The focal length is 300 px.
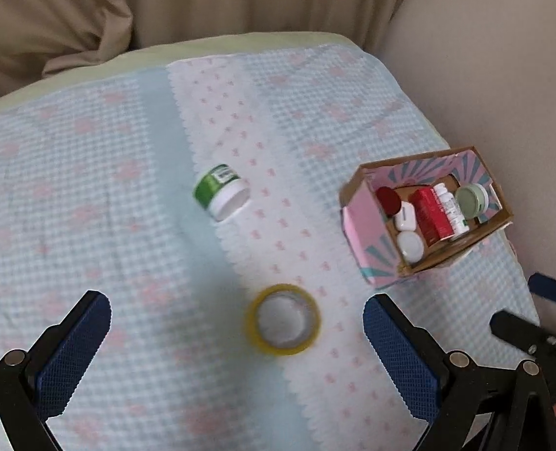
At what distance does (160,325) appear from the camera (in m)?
0.370

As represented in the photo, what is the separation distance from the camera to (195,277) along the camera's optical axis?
1.351 feet

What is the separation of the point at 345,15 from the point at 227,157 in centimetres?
73.2

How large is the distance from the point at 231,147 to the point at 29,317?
1.465 ft

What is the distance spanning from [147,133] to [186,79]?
170 mm

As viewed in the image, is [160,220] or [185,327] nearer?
[185,327]

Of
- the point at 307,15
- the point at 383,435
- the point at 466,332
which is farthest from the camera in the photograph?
the point at 307,15

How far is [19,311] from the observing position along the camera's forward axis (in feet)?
1.034

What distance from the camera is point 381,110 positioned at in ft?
2.114

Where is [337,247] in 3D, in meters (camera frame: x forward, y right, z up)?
(0.478, 0.096, -0.036)

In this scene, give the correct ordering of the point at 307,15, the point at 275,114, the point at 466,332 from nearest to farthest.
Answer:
the point at 466,332 → the point at 275,114 → the point at 307,15

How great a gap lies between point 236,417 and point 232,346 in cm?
10.0

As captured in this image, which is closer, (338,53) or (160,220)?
(160,220)

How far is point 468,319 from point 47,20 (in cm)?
109.2

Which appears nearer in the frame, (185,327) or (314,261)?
(185,327)

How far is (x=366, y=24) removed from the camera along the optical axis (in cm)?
83.4

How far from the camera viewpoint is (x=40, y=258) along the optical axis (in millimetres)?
359

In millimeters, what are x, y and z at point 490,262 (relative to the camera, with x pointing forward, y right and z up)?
(518, 452, -82)

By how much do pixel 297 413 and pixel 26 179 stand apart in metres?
0.595

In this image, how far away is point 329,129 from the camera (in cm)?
58.2

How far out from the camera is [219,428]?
1.060 feet

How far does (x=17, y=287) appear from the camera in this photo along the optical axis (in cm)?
32.9

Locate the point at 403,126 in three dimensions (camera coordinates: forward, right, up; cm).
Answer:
(63.6, 30.0, 22.6)
